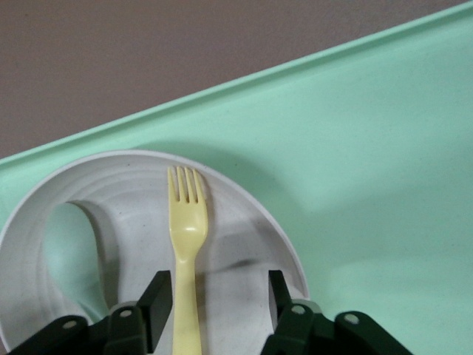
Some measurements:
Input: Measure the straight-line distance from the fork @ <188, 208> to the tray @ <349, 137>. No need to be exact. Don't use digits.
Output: four inches
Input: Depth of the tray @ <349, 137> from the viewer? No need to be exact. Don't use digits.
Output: seven inches
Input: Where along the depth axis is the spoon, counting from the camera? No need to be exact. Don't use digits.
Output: seven inches
